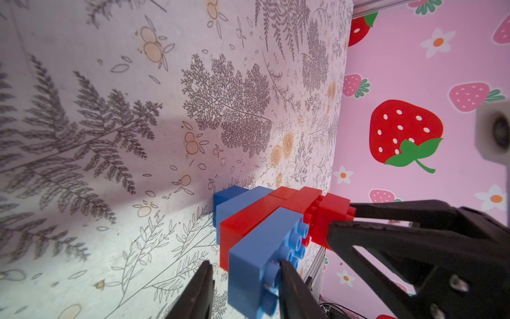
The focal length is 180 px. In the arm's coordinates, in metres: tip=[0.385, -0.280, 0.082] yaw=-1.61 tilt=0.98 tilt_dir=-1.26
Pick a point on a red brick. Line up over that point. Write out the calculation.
Red brick: pixel (331, 211)
Where the gripper would land: (173, 226)
Error right in the picture ≈ 0.073 m
Error up in the picture ≈ 0.010 m
Picture right, in the arm's axes = (cos(yaw), sin(yaw)) = (cos(-1.61), sin(-1.61)) = (-0.039, -0.999)
Picture up, in the arm's axes = (-sin(yaw), cos(yaw)) = (0.999, -0.039)
Move = error right × picture right + error up × picture up = 0.073 × (-0.039, -0.999) + 0.010 × (0.999, -0.039) = (0.007, -0.073) m
Goal = tip + move = (0.385, -0.280) + (0.007, -0.073) = (0.392, -0.353) m
Distance to move = √(0.007² + (-0.073)²) = 0.073 m
Lined up already (within 0.02 m)? 0.073 ≥ 0.02, so no
